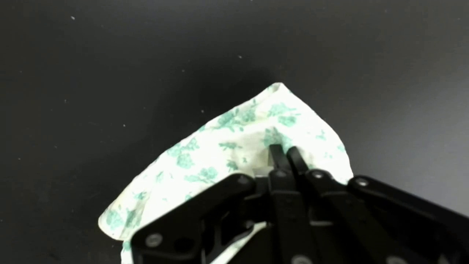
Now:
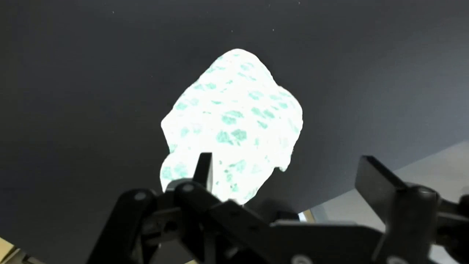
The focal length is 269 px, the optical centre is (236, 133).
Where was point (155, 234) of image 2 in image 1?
on the gripper
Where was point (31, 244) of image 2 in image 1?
out of view
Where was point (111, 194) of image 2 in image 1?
out of view
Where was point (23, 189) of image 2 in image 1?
out of view
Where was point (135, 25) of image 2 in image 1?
out of view
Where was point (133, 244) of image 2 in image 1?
on the gripper
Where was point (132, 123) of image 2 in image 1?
out of view
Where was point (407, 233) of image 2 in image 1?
on the gripper
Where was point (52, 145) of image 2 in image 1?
out of view
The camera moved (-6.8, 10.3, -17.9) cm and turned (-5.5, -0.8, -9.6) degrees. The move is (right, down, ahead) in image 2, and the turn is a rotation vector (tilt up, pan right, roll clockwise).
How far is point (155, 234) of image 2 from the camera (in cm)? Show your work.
Same point in image 1: it moves with the camera, so can't triangulate
Estimated depth ~ 11.2 cm
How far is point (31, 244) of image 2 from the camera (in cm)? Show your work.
Same point in image 1: out of view, so can't triangulate
Estimated depth ~ 61.8 cm
